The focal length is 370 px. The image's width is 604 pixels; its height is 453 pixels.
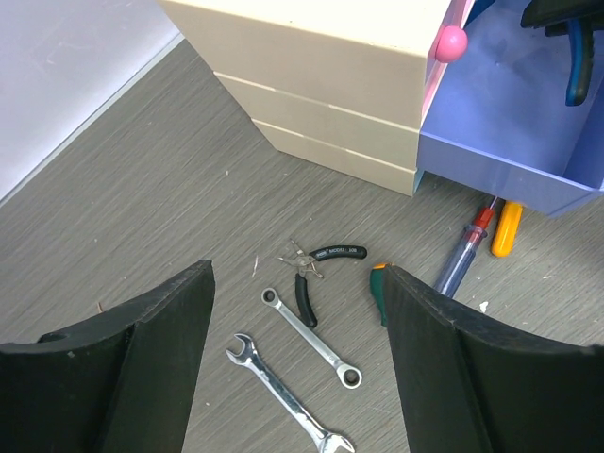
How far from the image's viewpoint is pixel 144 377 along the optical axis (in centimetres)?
8.4

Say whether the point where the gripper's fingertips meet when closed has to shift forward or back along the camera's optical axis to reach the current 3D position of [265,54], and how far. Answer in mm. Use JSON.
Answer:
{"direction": "forward", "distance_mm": 78}

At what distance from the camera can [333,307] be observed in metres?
0.391

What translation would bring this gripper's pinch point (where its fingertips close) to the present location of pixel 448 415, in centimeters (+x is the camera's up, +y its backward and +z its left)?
(-2.5, 6.7, -3.5)

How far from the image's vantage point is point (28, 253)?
0.511 metres

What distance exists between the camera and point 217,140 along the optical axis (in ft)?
1.538

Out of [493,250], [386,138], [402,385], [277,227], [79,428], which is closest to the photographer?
[79,428]

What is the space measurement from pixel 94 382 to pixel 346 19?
0.184 metres

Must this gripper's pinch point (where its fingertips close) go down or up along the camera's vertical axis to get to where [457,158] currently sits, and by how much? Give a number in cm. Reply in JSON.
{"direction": "up", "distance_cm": 6.6}

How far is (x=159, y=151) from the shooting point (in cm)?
48.9

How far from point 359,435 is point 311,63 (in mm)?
336

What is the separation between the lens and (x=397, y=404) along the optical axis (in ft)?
1.172

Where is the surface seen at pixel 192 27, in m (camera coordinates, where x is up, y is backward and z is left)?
(0.127, -0.234, 0.070)

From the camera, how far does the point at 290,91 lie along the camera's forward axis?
265mm

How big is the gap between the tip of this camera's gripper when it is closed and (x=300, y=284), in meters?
0.249

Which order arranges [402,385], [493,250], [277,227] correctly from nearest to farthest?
[402,385]
[493,250]
[277,227]

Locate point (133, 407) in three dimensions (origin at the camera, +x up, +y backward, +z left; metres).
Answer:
(-0.038, -0.078, 0.036)

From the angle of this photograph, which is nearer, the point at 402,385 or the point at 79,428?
the point at 79,428

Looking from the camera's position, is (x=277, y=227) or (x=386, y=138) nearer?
(x=386, y=138)

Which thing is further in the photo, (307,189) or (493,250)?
(307,189)

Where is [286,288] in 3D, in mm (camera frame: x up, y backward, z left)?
(-66, -408, 18)

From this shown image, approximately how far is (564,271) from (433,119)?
0.628ft

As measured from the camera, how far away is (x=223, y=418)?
0.397 metres

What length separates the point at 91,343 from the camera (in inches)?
2.64

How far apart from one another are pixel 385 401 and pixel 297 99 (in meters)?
0.292

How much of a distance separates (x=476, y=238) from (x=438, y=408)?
0.984 feet

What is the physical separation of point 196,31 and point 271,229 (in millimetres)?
232
